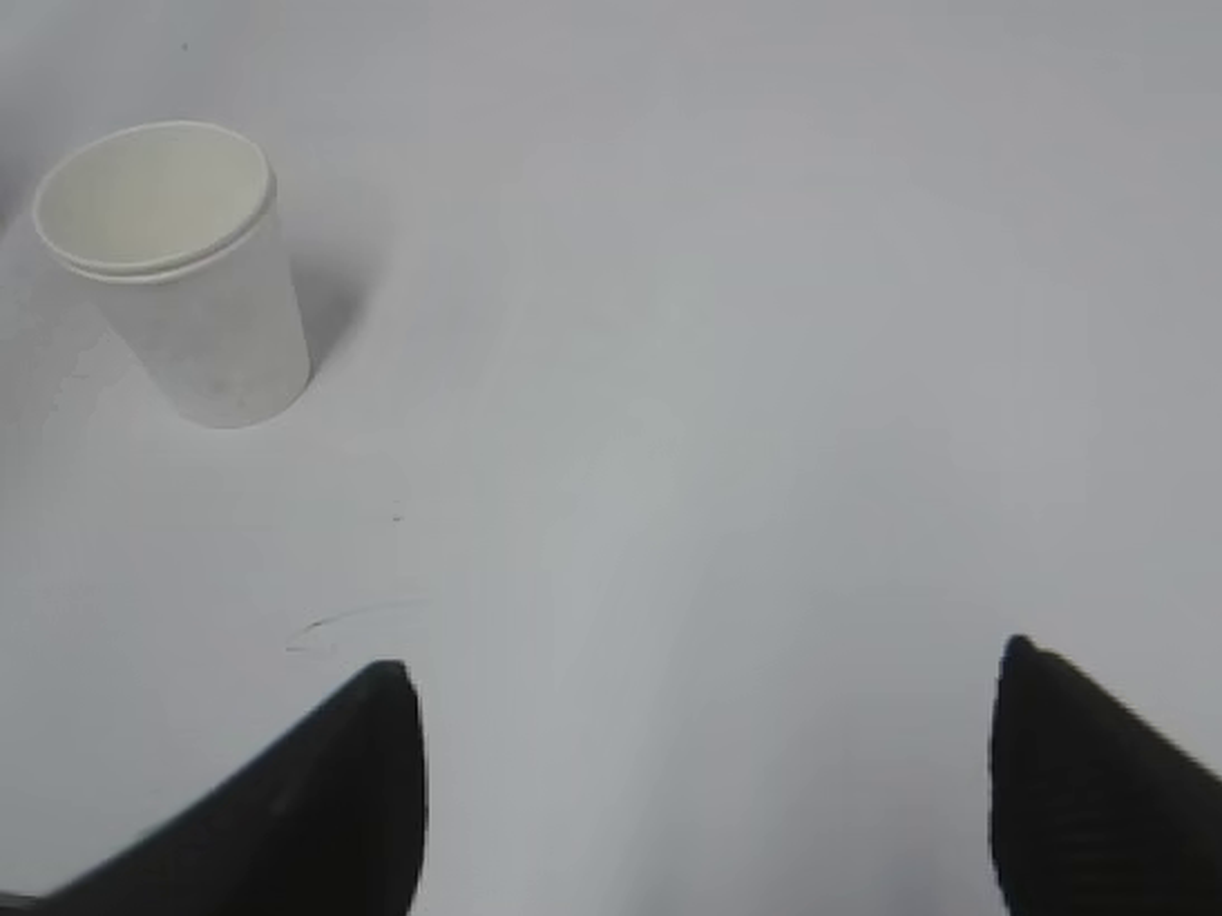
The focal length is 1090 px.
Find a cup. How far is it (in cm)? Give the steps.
Location: (157, 213)
Endpoints: (116, 330), (274, 205)
Span in pixels = √((274 - 116)² + (330 - 205)²) = 201 px
True span ≈ 6.7 cm
Depth = focal length × true span / span in pixels = 1090 × 6.7 / 201 = 36.3 cm
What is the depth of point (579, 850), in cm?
32.3
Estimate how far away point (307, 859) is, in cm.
8.9
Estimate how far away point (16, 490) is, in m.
0.392
